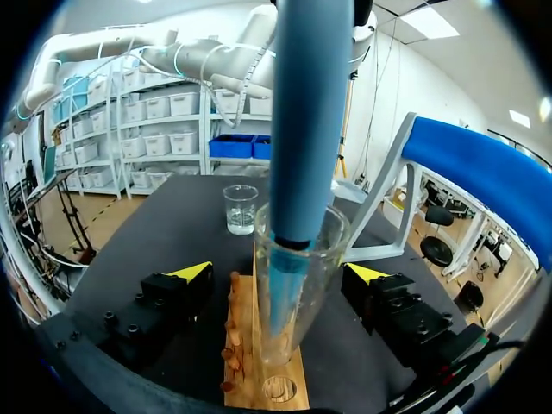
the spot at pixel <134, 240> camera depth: 28.1 centimeters
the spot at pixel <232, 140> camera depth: 202.6 centimeters
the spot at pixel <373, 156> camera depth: 238.4 centimeters
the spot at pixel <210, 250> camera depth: 30.3 centimeters
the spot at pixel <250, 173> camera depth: 207.3 centimeters
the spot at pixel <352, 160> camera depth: 236.3 centimeters
